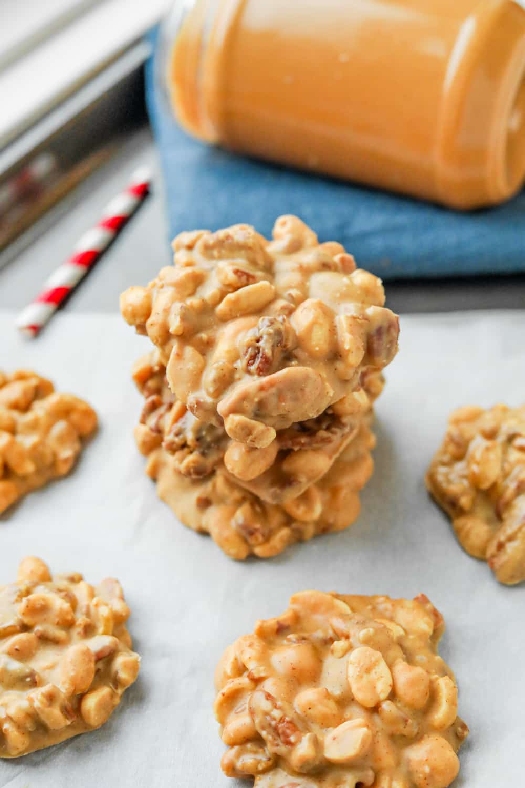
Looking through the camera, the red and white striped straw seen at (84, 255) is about 44.6 cm away.
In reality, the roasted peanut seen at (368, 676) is 1.0 cm wide.
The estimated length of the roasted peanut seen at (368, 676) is 1.4 cm.
